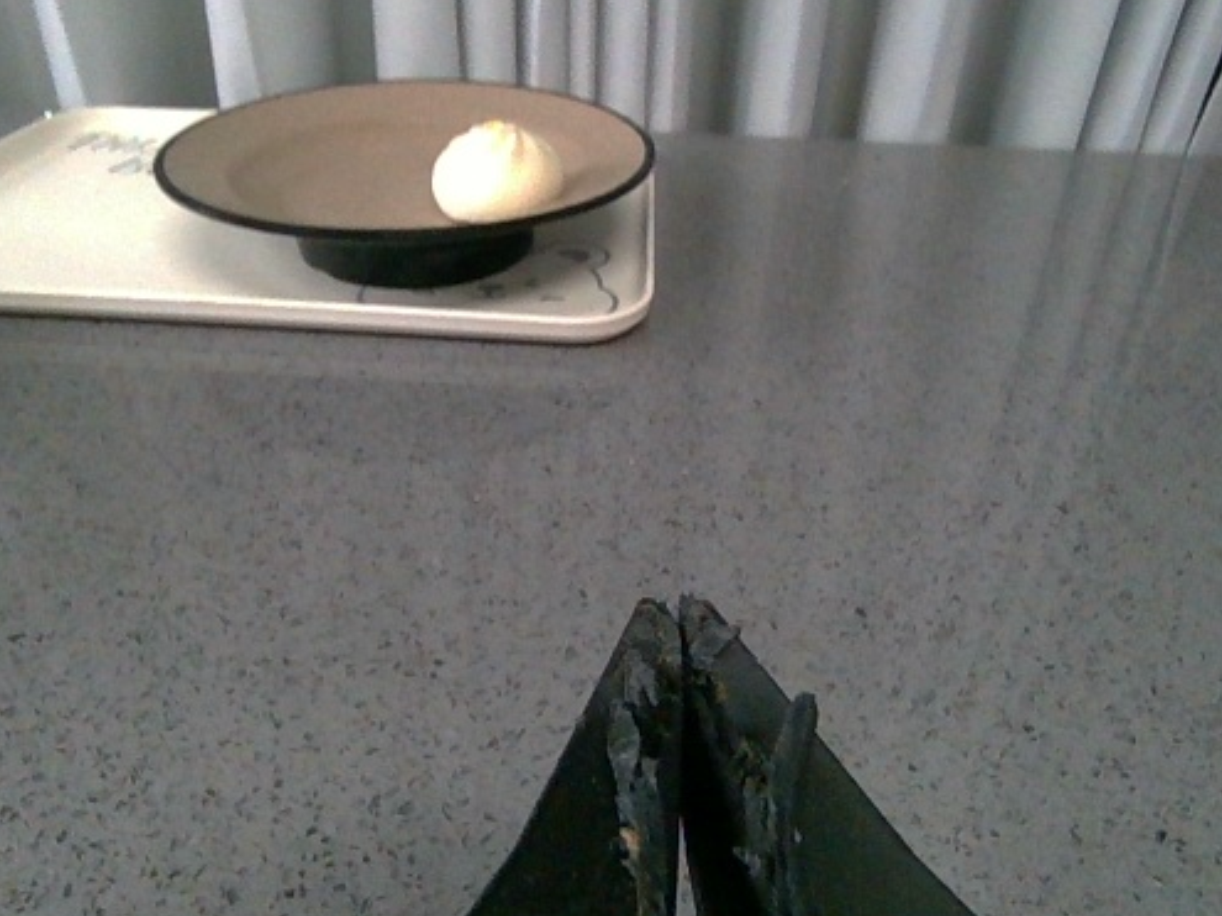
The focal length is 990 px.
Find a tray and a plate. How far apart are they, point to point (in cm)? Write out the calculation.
Tray: at (53, 220), depth ≈ 50.9 cm
Plate: at (327, 169), depth ≈ 49.8 cm
Offset in the image plane ≈ 14.8 cm
Depth offset = 50.9 - 49.8 = 1.1 cm
Total distance = √(offset in the image plane² + depth offset²) = √(14.8² + 1.1²) = 14.8 cm
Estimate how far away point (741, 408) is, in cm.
36.2
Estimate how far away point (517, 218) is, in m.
0.397
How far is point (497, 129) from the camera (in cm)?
42.6
